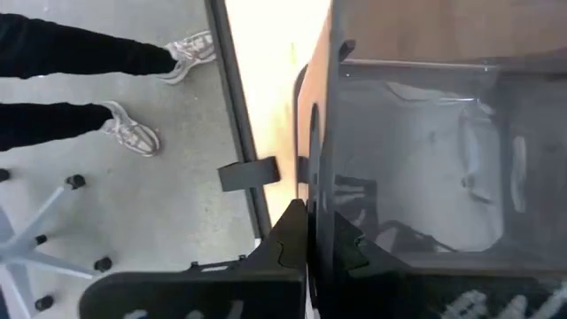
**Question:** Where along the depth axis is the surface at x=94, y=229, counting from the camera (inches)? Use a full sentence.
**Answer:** From the lens, the surface at x=94, y=229 is about 48.3 inches away.

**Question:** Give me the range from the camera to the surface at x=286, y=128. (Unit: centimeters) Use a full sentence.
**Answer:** In camera coordinates, the surface at x=286, y=128 has a depth of 28.1 centimeters.

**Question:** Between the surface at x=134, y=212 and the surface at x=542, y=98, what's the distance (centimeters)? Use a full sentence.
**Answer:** In the real scene, the surface at x=134, y=212 and the surface at x=542, y=98 are separated by 129.7 centimeters, point to point.

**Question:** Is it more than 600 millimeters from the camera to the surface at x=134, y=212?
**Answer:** Yes

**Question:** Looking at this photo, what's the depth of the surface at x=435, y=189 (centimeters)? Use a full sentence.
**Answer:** The camera is separated from the surface at x=435, y=189 by 23.9 centimeters.

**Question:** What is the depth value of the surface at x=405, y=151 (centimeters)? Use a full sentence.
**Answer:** The distance from the camera to the surface at x=405, y=151 is 23.6 centimeters.

